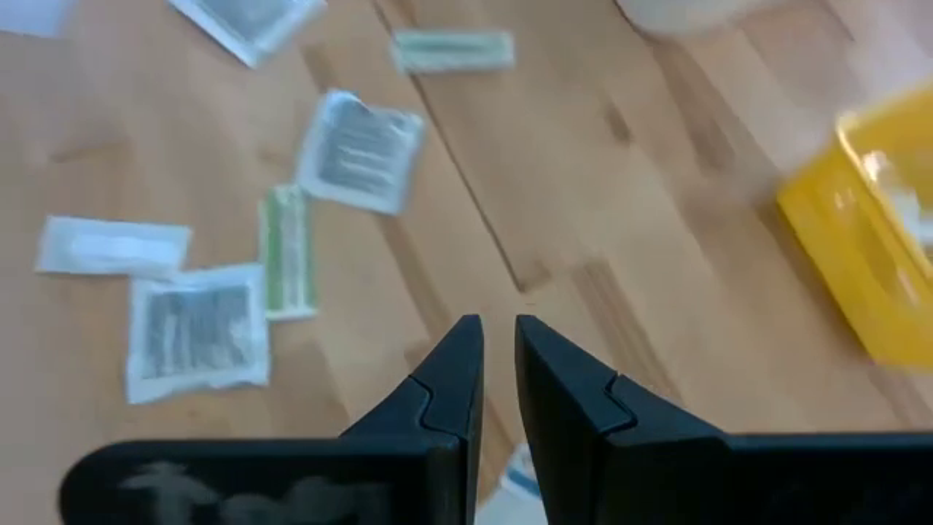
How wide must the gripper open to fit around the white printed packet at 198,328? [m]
The white printed packet at 198,328: about 0.055 m.
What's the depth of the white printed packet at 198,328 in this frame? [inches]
Maybe 7.7 in.
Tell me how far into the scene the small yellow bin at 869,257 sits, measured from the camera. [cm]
The camera is 18.7 cm from the small yellow bin at 869,257.
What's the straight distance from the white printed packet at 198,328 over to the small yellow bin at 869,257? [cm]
Approximately 27.3 cm.
